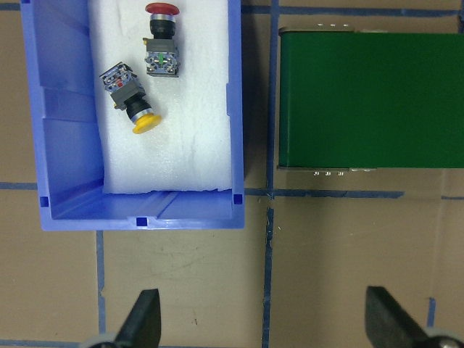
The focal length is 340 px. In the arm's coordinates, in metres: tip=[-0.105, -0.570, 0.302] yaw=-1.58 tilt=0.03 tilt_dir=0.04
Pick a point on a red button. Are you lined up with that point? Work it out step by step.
Red button: pixel (171, 11)
Going straight down, the gripper lands at: (245, 197)
Offset right in the image ≈ -0.082 m
Offset up in the image ≈ 0.227 m
Image right, in the arm's axes = (cos(yaw), sin(yaw)) = (cos(-1.58), sin(-1.58)) = (-0.009, -1.000)
Image up, in the arm's axes = (-sin(yaw), cos(yaw)) = (1.000, -0.009)
Move = offset right × image right + offset up × image up = -0.082 × (-0.009, -1.000) + 0.227 × (1.000, -0.009) = (0.228, 0.080) m
New position = tip + move = (-0.105, -0.570) + (0.228, 0.080) = (0.123, -0.490) m
Distance to move = √(0.228² + 0.080²) = 0.242 m
Lined up (within 0.02 m)? 0.242 ≥ 0.02, so no
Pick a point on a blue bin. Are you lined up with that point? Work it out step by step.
Blue bin: pixel (73, 201)
Going straight down, the gripper lands at: (245, 197)
Offset right in the image ≈ -0.192 m
Offset up in the image ≈ 0.015 m
Image right, in the arm's axes = (cos(yaw), sin(yaw)) = (cos(-1.58), sin(-1.58)) = (-0.009, -1.000)
Image up, in the arm's axes = (-sin(yaw), cos(yaw)) = (1.000, -0.009)
Move = offset right × image right + offset up × image up = -0.192 × (-0.009, -1.000) + 0.015 × (1.000, -0.009) = (0.017, 0.192) m
New position = tip + move = (-0.105, -0.570) + (0.017, 0.192) = (-0.088, -0.378) m
Distance to move = √(0.017² + 0.192²) = 0.193 m
Lined up (within 0.02 m)? 0.193 ≥ 0.02, so no
